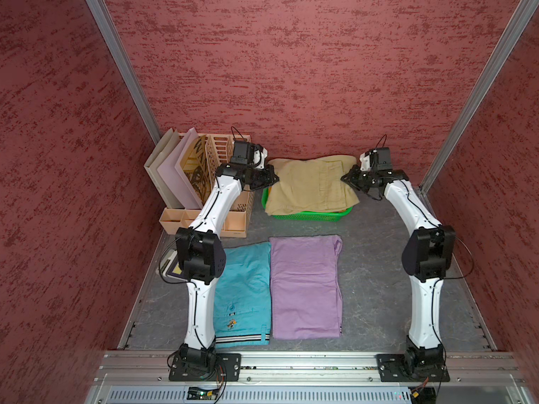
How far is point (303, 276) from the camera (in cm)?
92.1
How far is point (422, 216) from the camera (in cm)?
61.6
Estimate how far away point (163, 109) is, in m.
0.963
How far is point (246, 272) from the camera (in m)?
0.925
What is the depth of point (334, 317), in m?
0.832
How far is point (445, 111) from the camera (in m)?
0.972
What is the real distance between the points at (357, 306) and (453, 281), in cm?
39.6
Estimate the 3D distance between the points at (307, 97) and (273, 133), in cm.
19.9
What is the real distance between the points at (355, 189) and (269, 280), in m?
0.444
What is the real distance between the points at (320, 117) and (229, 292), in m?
0.728
